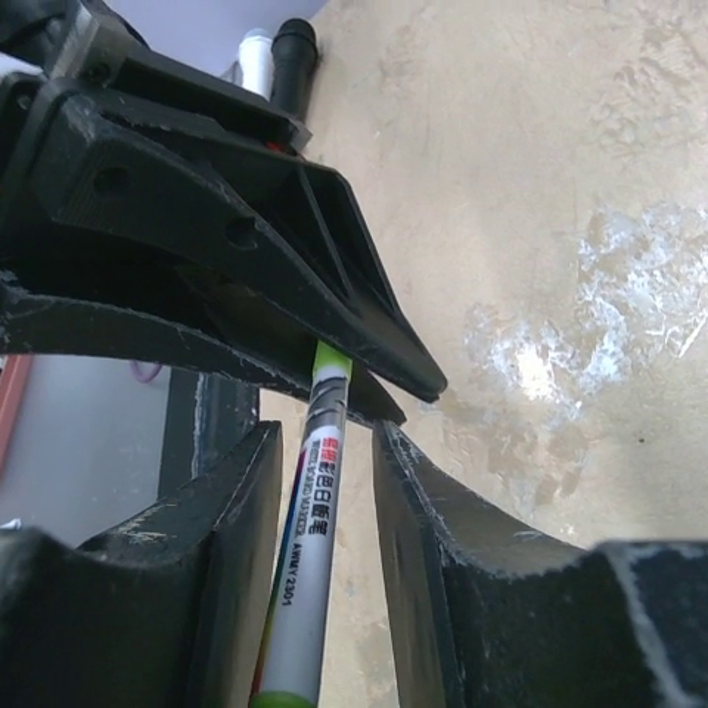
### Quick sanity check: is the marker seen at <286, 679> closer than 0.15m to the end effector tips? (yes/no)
yes

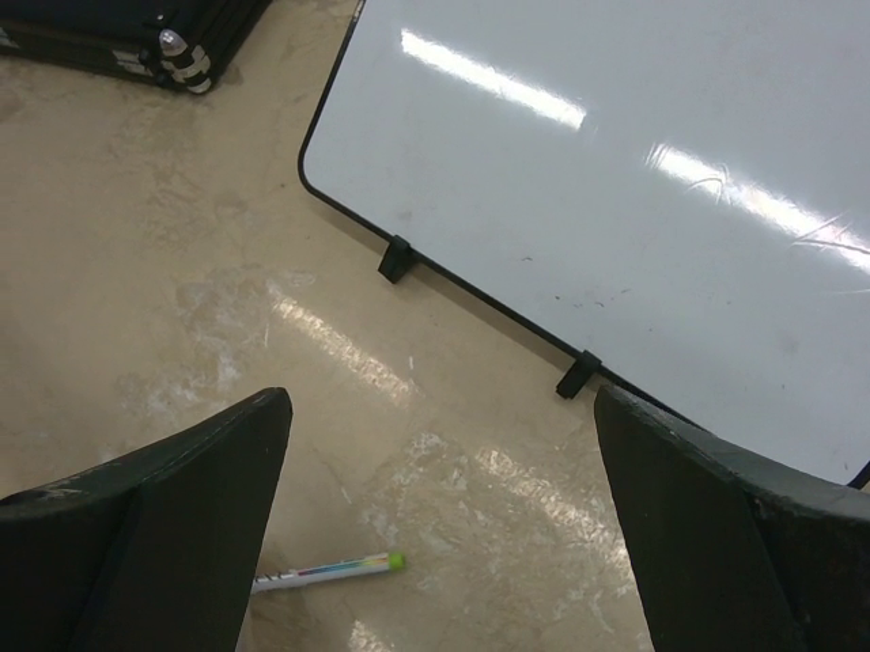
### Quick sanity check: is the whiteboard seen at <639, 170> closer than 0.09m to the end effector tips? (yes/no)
no

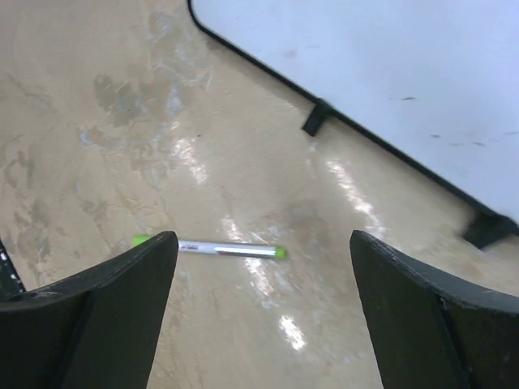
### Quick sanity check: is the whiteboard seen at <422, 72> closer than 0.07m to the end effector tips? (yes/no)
no

